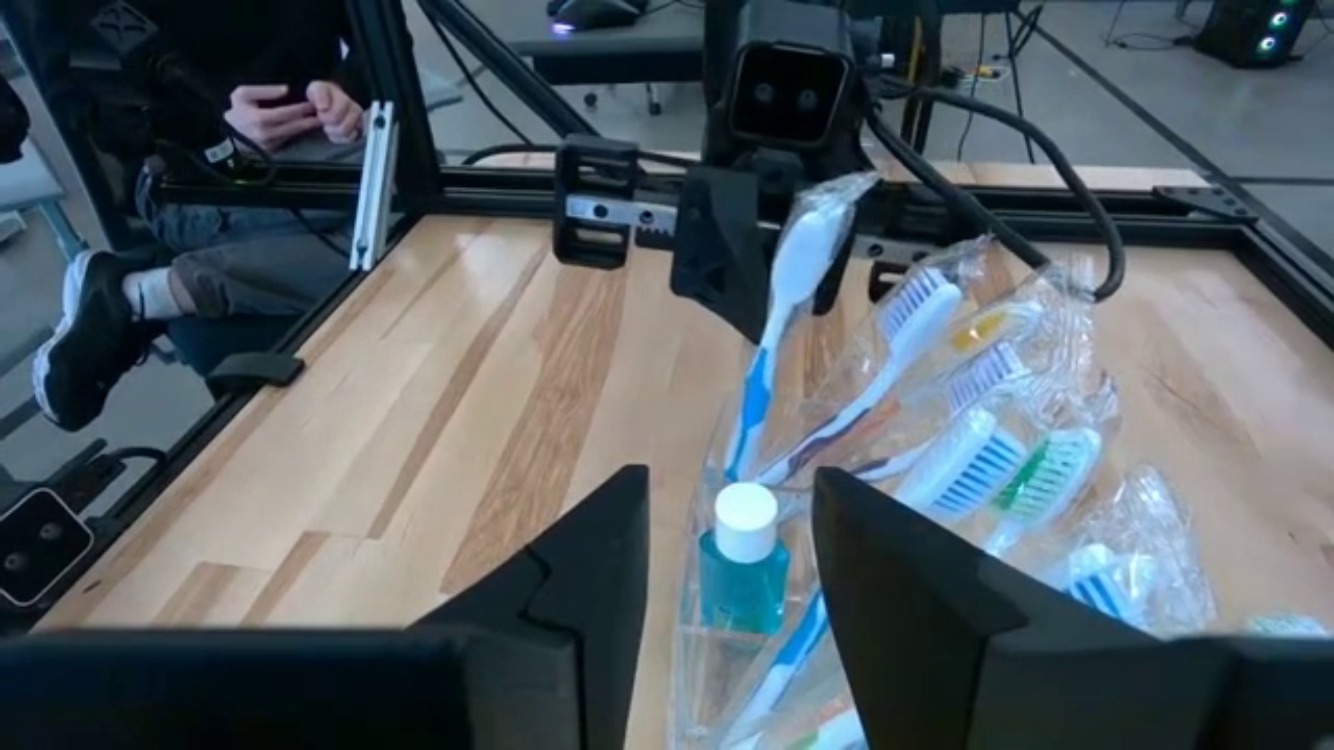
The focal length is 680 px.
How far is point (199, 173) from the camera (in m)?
0.656
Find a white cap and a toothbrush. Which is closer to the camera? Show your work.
White cap: at (743, 507), depth ~ 24.2 cm
Toothbrush: at (1034, 498), depth ~ 16.7 cm
Depths: 16.7 < 24.2
Closer to the camera: toothbrush
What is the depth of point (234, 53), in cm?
100.1
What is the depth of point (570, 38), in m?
0.899
